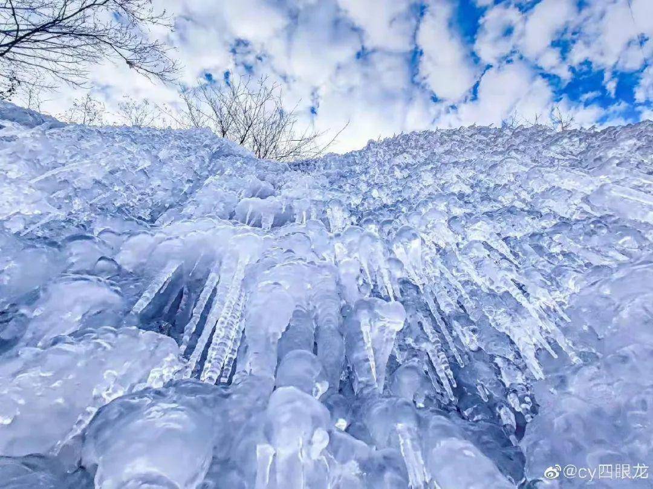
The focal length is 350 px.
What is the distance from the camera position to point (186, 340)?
3.77 ft

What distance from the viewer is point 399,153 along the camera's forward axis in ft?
13.6

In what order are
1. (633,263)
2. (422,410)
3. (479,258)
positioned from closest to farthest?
(422,410)
(633,263)
(479,258)

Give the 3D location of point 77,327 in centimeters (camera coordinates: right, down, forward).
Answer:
(-75, 25, 105)

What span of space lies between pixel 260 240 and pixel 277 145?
30.2 feet

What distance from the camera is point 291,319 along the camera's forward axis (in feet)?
3.93

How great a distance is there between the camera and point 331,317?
1.23 metres

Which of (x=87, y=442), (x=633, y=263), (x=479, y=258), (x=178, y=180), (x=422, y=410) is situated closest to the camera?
(x=87, y=442)

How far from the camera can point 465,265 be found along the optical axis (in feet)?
5.42

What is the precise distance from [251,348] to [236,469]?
1.19ft

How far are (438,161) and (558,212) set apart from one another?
1656 millimetres

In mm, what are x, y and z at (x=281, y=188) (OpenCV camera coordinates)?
(-397, -498, 3059)

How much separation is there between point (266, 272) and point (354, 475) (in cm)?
75

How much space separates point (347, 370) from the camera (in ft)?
3.62

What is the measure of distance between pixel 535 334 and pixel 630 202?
1.09 m

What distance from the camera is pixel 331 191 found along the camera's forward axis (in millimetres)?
3059

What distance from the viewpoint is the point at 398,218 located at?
2.21 meters

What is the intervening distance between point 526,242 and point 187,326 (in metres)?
1.57

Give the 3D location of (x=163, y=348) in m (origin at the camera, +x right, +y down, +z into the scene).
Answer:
(-0.46, 0.30, 0.98)

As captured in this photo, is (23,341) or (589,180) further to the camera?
(589,180)

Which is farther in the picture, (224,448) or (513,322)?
(513,322)

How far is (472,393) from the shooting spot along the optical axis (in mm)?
1048
